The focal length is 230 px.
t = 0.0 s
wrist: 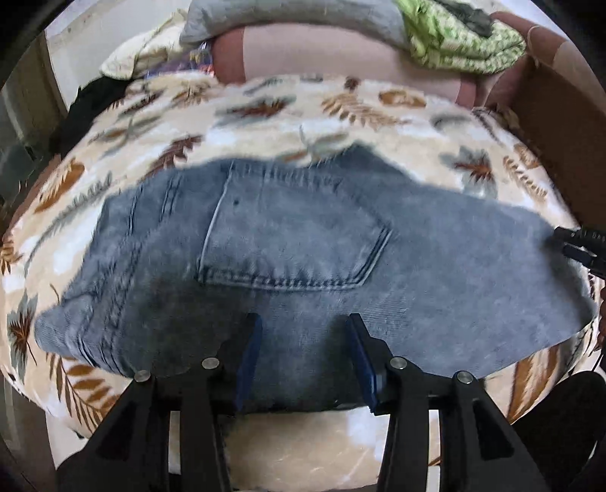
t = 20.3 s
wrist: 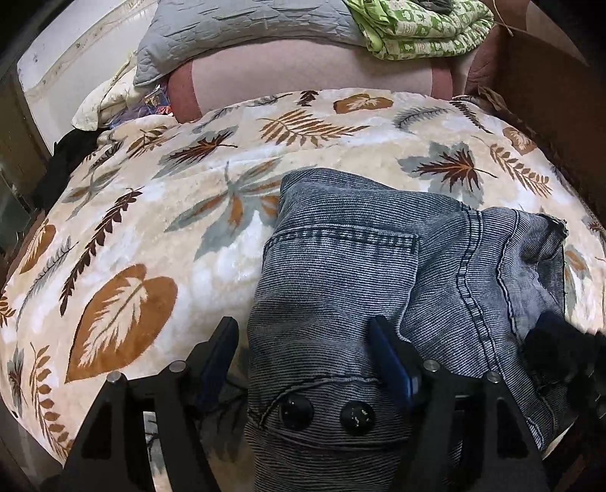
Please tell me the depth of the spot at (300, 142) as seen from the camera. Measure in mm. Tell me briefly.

Somewhere near 291 millimeters.

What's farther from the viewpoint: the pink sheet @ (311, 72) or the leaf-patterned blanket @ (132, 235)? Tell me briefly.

The pink sheet lies farther out.

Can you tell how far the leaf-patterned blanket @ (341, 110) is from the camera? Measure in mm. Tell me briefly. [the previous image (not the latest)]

Somewhere near 339 millimeters.

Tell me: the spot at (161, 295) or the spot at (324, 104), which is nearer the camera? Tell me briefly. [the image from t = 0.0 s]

Pretty sure it's the spot at (161, 295).

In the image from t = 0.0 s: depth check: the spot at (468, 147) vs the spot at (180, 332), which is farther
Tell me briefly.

The spot at (468, 147) lies farther out.

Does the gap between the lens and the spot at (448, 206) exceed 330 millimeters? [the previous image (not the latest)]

nope

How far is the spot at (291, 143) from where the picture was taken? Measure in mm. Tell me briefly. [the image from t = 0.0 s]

Somewhere near 275 millimeters.

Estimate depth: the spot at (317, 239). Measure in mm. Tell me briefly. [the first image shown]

It's roughly 151 millimeters from the lens.

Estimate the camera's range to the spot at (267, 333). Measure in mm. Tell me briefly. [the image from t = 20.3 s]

Looks like 102 millimeters.

